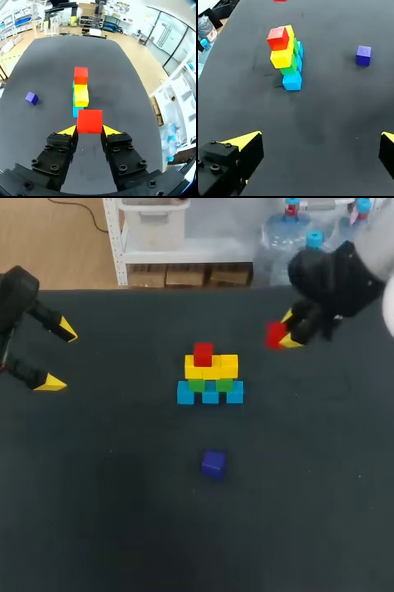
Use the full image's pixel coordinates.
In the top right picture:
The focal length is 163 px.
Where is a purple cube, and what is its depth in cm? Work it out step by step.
Position in the image: (364, 55)
Edge pixels: (363, 46), (363, 66)
Span in the image = 66 - 46 = 20 px
Actual span ≈ 4.4 cm
Distance from the camera = focal length * actual span / span in the image = 163 * 4.4 / 20 = 35.9 cm
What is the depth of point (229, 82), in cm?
38.3
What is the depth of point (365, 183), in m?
0.215
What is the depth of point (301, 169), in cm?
24.5
